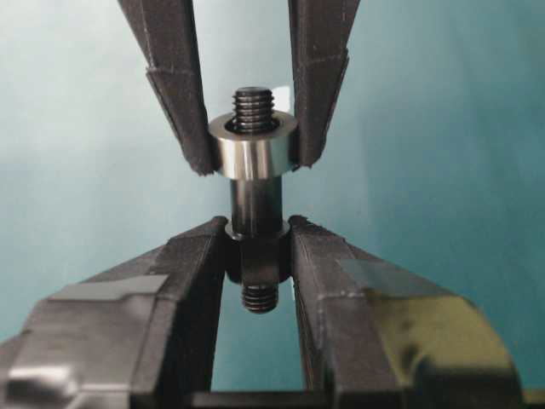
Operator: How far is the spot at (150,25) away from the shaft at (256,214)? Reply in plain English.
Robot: The straight-line distance between the spot at (150,25) and the shaft at (256,214) is 0.061 m.
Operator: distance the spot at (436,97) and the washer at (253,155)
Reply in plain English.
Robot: The Euclidean distance from the spot at (436,97) to the washer at (253,155) measures 0.170 m.
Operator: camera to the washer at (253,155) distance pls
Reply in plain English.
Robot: The image puts the washer at (253,155) at a depth of 0.137 m.
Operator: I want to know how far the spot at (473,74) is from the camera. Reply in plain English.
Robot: The estimated depth of the spot at (473,74) from the camera is 0.280 m.
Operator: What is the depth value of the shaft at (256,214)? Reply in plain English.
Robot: In camera coordinates, the shaft at (256,214) has a depth of 0.150 m.
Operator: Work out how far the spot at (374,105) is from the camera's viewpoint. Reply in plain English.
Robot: Along the camera's viewing axis, the spot at (374,105) is 0.278 m out.
